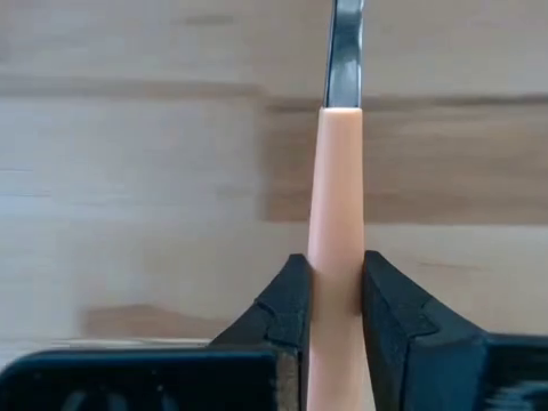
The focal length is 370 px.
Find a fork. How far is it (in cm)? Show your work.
Position in the image: (336, 217)
Endpoints: (312, 205), (362, 205)
Size in the image = 362 - 312 = 50 px
True size ≈ 1.3 cm
Depth = focal length * true size / size in the image = 370 * 1.3 / 50 = 9.6 cm
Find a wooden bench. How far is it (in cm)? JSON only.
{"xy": [95, 148], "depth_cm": 12.1}
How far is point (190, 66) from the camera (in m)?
0.12
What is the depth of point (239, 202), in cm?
12.7
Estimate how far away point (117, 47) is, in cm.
11.3
